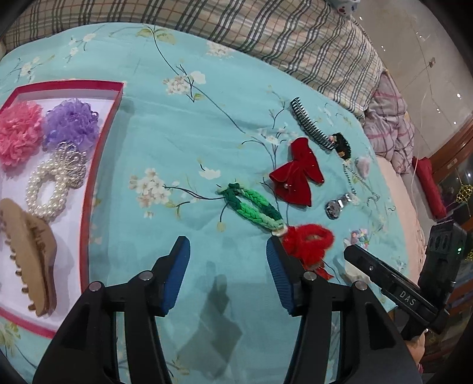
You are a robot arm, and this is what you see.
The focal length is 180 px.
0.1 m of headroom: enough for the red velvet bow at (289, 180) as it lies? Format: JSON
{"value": true}
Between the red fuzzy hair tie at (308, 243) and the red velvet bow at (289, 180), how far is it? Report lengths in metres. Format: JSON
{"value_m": 0.087}
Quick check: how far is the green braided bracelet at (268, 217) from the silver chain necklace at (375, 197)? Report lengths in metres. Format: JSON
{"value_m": 0.377}
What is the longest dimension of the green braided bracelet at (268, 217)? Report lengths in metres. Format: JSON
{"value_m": 0.081}
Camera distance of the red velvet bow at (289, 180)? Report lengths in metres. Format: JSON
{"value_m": 0.232}
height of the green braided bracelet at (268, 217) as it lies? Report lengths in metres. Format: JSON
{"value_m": 0.025}
